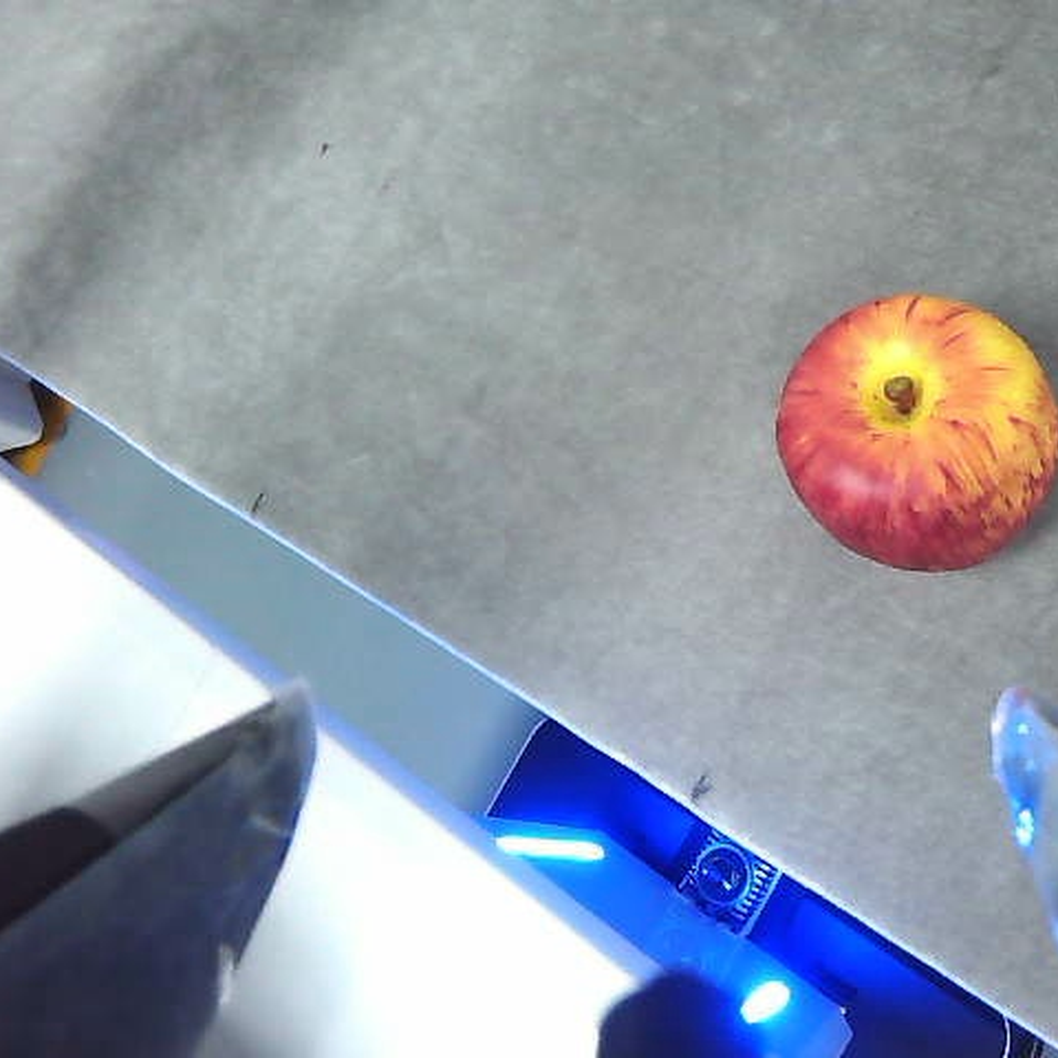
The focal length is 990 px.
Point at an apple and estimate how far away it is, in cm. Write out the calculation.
Position in the image: (918, 408)
Edge pixels: (814, 337), (1026, 523)
Size in pixels = √((1026 − 814)² + (523 − 337)²) = 282 px
Real size ≈ 7.3 cm
Distance from the camera = focal length × real size ÷ size in pixels = 990 × 7.3 ÷ 282 = 25.6 cm
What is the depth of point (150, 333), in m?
0.456
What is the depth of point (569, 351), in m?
0.367
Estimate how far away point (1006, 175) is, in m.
0.319
